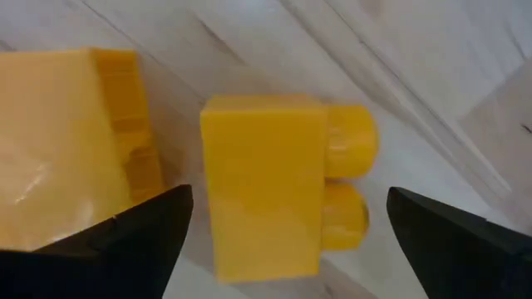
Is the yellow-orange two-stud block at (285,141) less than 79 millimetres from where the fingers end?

Yes.

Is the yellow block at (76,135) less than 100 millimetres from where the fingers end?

Yes.

